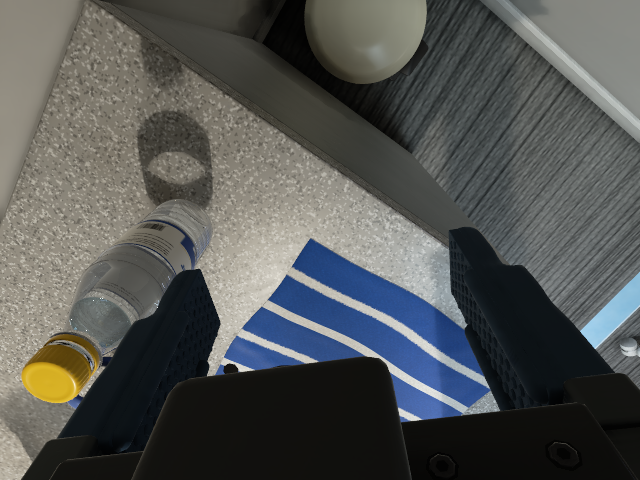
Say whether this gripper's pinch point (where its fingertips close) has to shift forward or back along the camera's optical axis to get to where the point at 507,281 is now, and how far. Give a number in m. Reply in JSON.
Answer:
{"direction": "back", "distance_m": 0.046}

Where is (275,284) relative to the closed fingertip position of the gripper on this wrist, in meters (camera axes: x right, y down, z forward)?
(-0.052, 0.034, 0.283)

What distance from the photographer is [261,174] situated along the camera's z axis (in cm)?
38.9

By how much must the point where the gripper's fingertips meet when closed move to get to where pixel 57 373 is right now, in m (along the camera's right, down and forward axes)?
(-0.142, 0.055, 0.053)

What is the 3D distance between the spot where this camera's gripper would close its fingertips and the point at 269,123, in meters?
0.25

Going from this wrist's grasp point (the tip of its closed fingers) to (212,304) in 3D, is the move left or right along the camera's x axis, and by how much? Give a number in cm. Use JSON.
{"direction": "left", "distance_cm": 4.6}

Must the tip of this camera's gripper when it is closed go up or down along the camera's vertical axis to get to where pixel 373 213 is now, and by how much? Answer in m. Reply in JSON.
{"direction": "up", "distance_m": 0.042}

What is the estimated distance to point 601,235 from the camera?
139.2cm

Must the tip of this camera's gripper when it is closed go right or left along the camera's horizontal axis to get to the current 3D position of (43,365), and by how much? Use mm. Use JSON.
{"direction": "left", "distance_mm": 148}

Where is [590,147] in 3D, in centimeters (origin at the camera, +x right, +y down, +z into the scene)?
(86.1, -29.5, 126.7)

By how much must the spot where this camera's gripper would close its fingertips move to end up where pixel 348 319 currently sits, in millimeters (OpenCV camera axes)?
(30, 76, 300)

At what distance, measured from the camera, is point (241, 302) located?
0.45 m

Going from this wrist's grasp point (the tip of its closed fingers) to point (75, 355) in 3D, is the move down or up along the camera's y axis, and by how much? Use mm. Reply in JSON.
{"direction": "down", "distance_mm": 48}

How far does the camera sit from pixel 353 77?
85.3cm

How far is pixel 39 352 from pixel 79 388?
29 millimetres

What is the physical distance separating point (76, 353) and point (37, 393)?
29 millimetres

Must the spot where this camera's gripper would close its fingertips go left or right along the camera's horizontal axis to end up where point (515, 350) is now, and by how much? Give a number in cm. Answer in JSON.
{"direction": "right", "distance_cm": 4.2}

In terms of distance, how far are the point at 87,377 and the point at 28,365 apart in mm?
29

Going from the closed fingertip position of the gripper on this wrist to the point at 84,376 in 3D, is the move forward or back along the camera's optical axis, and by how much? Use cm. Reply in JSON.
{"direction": "forward", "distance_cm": 6.2}

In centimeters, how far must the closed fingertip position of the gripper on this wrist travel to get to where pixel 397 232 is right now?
26.7
